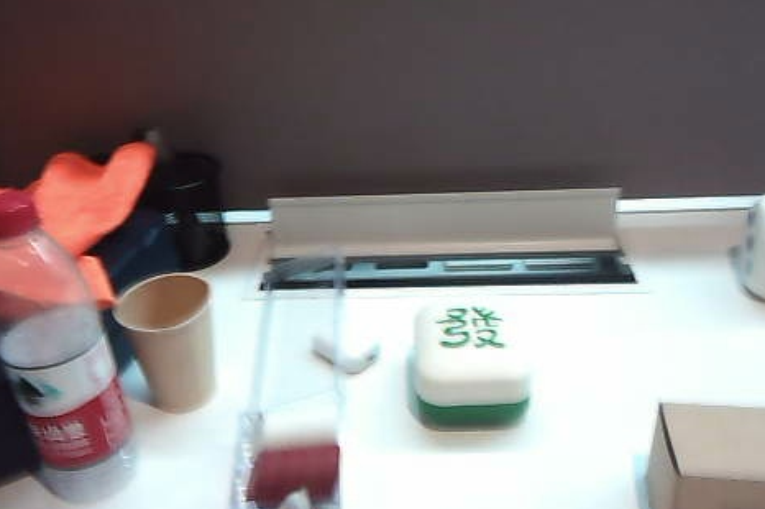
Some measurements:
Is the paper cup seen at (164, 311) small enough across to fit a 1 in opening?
no
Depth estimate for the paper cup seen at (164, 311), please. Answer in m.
0.602 m, roughly.
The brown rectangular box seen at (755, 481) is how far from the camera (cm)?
It's about 42.9 cm away.
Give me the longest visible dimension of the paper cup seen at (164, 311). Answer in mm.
About 109 mm, I think.
